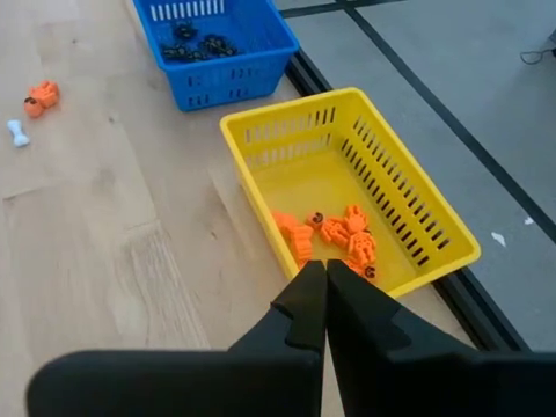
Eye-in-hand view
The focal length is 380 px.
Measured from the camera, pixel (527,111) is 1.75 meters away.
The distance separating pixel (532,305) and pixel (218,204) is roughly 1.31 meters.
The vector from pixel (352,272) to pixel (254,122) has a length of 0.19 meters.
